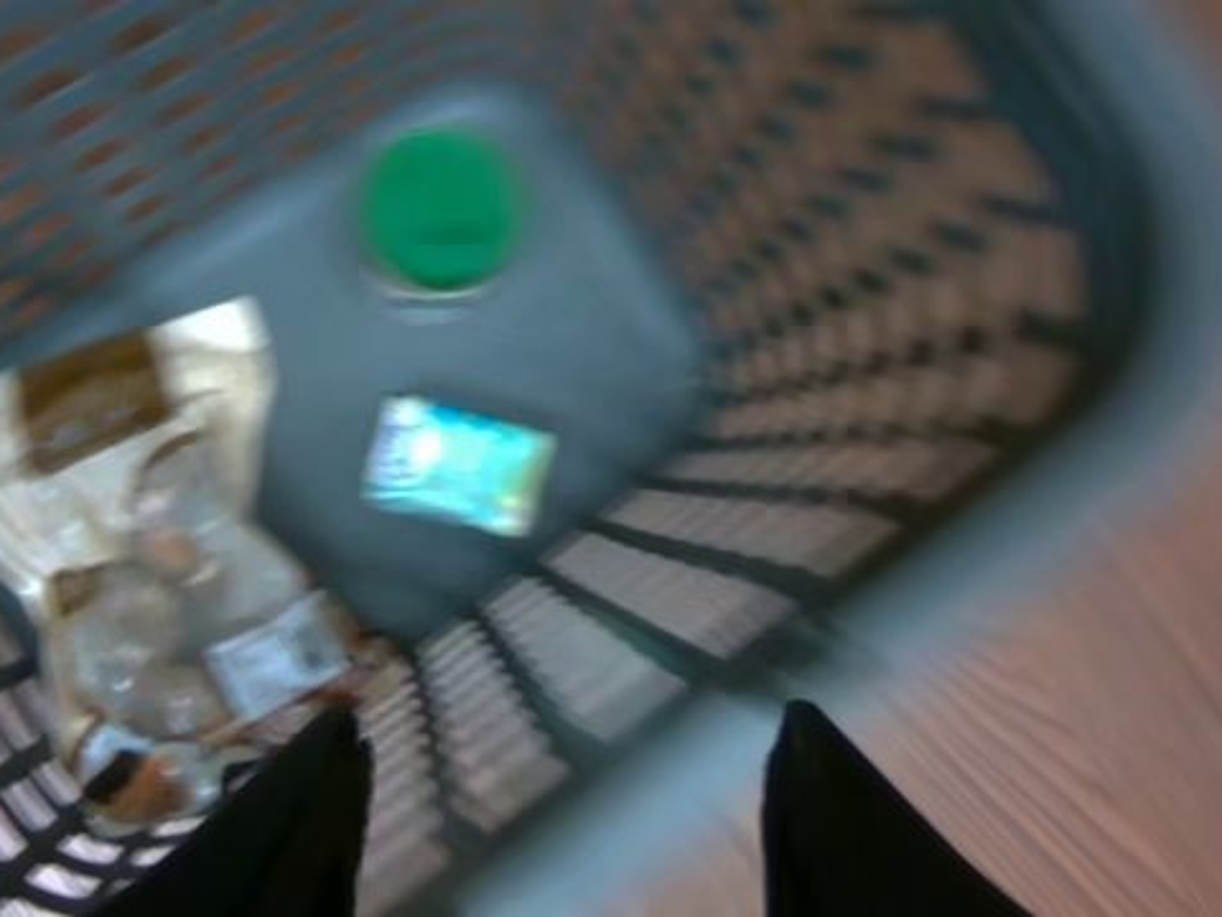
Input: What gripper opening do I need for the green-capped bottle?
A. 1.5 in
B. 0.4 in
C. 2.8 in
D. 0.8 in
Output: C
Input: Give me the range from the camera to the grey basket.
A. 11.5 in
B. 7.2 in
Output: A
Input: distance between the green-capped bottle seen at (441,210) and the small teal packet seen at (459,464)?
A. 4.5 in
B. 11.3 in
C. 17.9 in
D. 7.2 in
Output: A
Input: distance from camera to the green-capped bottle?
A. 13.8 in
B. 40.4 in
C. 23.6 in
Output: A
